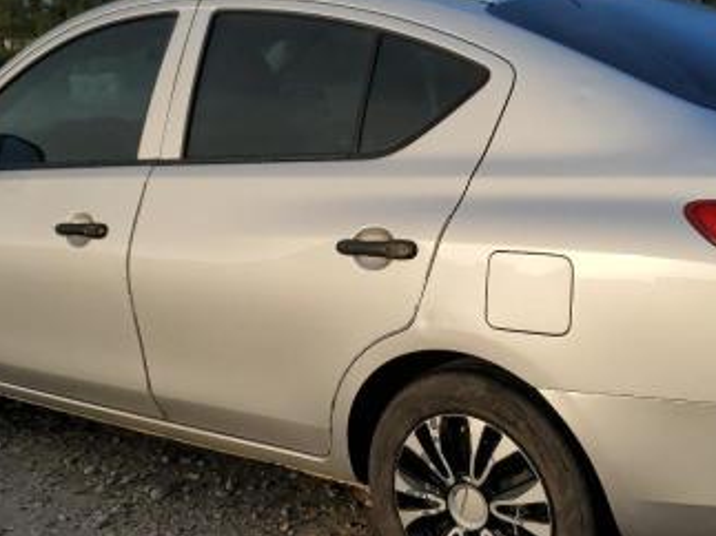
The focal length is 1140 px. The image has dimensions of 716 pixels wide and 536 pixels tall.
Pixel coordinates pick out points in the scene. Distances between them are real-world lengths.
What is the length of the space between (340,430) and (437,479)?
0.32 m

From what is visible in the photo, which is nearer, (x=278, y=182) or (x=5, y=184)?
(x=278, y=182)

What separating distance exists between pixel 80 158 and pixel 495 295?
1753mm

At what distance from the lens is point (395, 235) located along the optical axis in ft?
9.41

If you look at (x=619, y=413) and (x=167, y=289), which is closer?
(x=619, y=413)

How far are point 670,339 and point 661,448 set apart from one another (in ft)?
0.85

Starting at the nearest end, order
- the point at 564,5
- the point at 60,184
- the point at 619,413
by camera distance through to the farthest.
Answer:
1. the point at 619,413
2. the point at 564,5
3. the point at 60,184

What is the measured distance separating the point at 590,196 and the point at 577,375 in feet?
1.36

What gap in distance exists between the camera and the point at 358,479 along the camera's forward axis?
321cm

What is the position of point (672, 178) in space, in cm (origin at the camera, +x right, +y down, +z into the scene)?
(70, -20, 251)

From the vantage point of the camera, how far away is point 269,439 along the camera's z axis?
3343 millimetres

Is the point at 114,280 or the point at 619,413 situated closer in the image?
the point at 619,413

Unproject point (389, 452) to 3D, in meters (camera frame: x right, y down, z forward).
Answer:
(0.08, 0.49, 3.02)

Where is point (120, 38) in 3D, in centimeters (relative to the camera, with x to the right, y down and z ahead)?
(-78, -76, 383)

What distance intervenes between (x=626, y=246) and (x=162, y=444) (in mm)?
2515

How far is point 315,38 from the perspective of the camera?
330cm

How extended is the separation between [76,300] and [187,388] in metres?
0.53

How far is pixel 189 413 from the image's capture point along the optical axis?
3519mm

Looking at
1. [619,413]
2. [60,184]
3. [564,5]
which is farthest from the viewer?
[60,184]

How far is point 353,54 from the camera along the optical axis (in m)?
3.18

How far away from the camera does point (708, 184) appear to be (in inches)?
96.5

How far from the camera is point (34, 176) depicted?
3923mm

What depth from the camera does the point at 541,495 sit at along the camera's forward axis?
2750 mm
